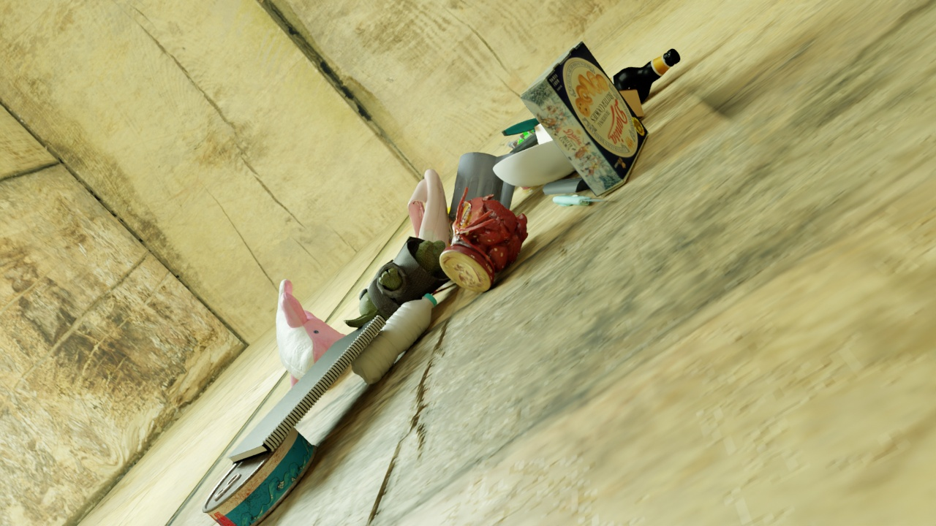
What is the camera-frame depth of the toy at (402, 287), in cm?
91.7
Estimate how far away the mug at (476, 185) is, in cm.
107.5
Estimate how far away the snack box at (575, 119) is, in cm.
77.7
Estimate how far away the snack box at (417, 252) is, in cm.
117.1
